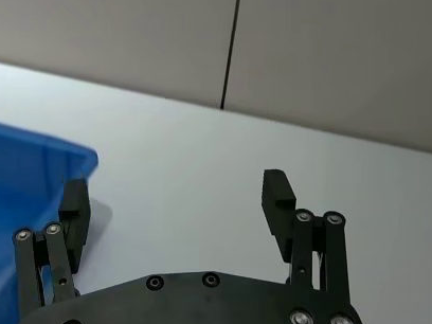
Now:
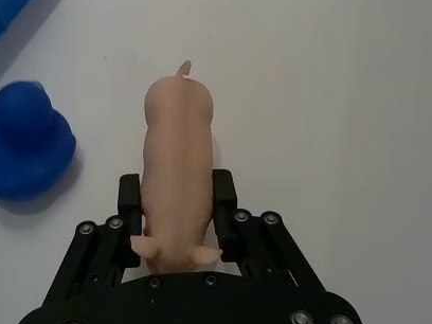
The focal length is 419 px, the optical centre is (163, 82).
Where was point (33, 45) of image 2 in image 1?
[81, 280]
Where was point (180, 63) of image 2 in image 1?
hidden
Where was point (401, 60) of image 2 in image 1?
[363, 286]
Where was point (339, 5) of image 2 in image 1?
hidden
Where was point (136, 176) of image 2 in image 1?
out of view
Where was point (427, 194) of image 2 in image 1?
out of view
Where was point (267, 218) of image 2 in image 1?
out of view
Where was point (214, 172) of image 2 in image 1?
out of view
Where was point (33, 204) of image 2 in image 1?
out of view
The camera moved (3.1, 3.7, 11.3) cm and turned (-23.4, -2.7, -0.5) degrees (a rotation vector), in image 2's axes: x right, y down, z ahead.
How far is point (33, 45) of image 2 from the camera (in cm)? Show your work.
In image 1: (81, 280)
Lens distortion: small
Corrected for the turn = (81, 280) rotated by (23.4, 2.7, 0.5) degrees = (107, 95)
Disparity in x = 107 - 33 = 74 px
Pixels from centre = 107 - 163 = -56 px
Depth = (focal length * move right - pixels from centre * move ahead) / disparity = (419 * 3.1 - (-56) * 11.3) / 74 = (1298.9 - (-632.8)) / 74 = 1931.7 / 74 = 26.1 cm
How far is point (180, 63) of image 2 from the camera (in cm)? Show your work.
In image 1: hidden, so can't triangulate
Estimated depth ≈ 25.8 cm
